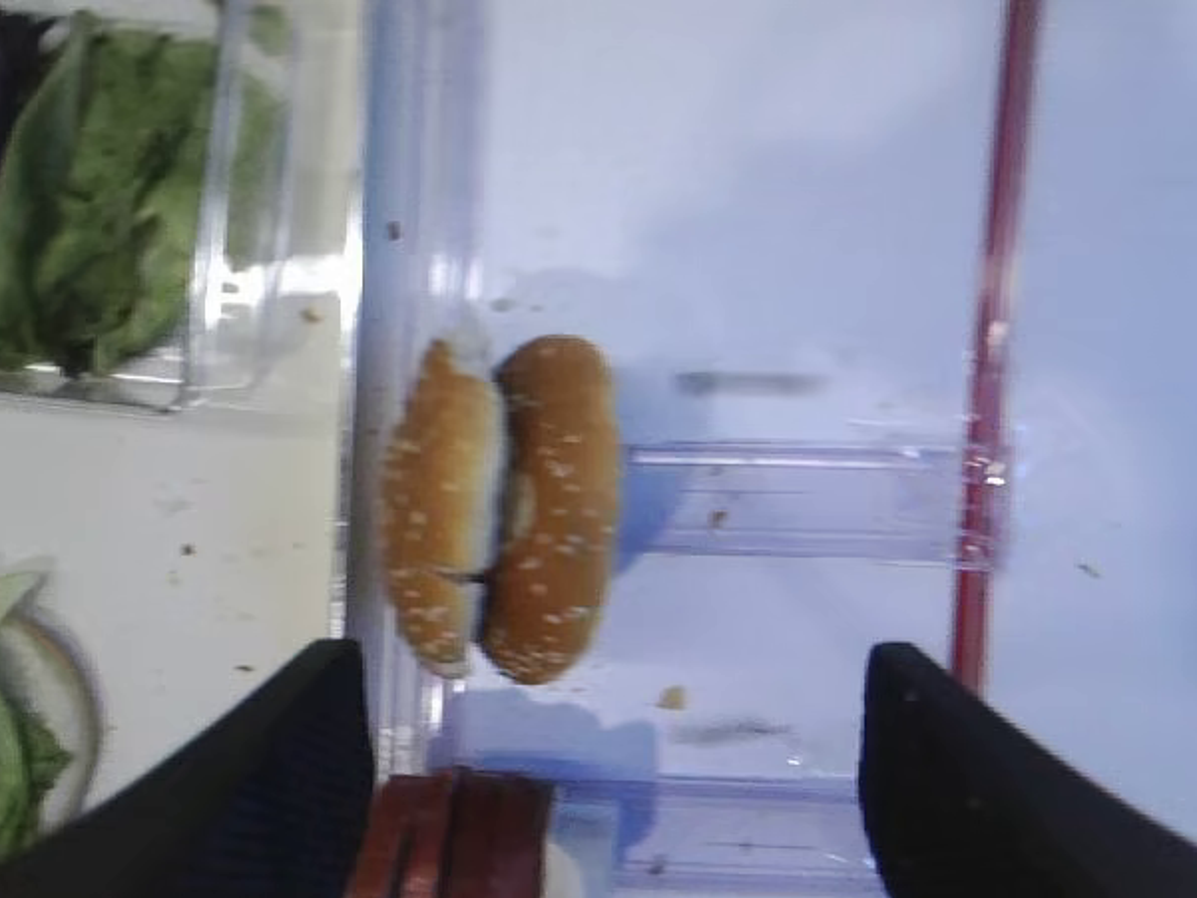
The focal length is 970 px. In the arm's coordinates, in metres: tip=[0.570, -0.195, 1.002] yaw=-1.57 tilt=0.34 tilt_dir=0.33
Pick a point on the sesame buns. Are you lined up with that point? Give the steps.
Sesame buns: pixel (564, 498)
Going straight down, the gripper lands at: (678, 516)
Offset right in the image ≈ -0.023 m
Offset up in the image ≈ 0.015 m
Image right, in the arm's axes = (cos(yaw), sin(yaw)) = (cos(-1.57), sin(-1.57)) = (0.001, -1.000)
Image up, in the arm's axes = (-sin(yaw), cos(yaw)) = (1.000, 0.001)
Move = offset right · image right + offset up · image up = -0.023 · (0.001, -1.000) + 0.015 · (1.000, 0.001) = (0.015, 0.023) m
New position = tip + move = (0.570, -0.195) + (0.015, 0.023) = (0.585, -0.172) m
Length of the move = √(0.015² + 0.023²) = 0.027 m
Lined up (within 0.02 m)? 0.027 ≥ 0.02, so no
